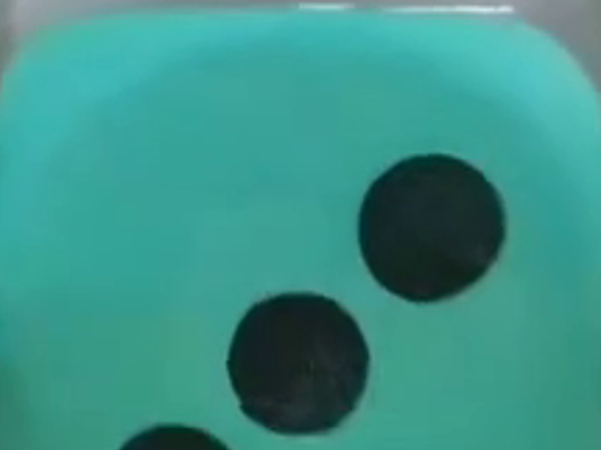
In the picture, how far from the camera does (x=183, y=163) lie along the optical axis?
0.089 metres

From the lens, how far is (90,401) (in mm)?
93

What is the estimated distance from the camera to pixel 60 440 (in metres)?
0.094

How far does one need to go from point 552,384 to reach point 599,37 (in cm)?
10.7

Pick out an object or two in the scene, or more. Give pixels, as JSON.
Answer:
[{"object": "teal die", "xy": [278, 375]}]

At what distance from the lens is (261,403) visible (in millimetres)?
92

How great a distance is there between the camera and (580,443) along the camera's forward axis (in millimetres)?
94

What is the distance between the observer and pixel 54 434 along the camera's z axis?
94mm

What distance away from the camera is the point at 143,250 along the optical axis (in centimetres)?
9.1

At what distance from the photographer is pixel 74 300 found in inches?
3.64

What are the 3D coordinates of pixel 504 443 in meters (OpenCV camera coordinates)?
(0.020, 0.021, 0.092)

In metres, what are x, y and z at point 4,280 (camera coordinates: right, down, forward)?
(-0.031, 0.006, 0.093)
